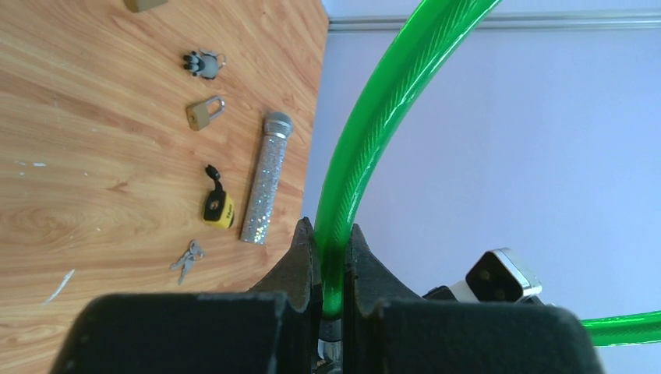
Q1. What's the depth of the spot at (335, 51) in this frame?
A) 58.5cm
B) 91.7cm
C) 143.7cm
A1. B

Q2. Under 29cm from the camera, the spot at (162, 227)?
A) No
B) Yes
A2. A

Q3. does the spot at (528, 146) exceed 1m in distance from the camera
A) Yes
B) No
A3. B

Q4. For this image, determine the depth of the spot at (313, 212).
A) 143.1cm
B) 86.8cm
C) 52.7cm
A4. B

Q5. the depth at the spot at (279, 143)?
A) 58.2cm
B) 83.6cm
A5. A

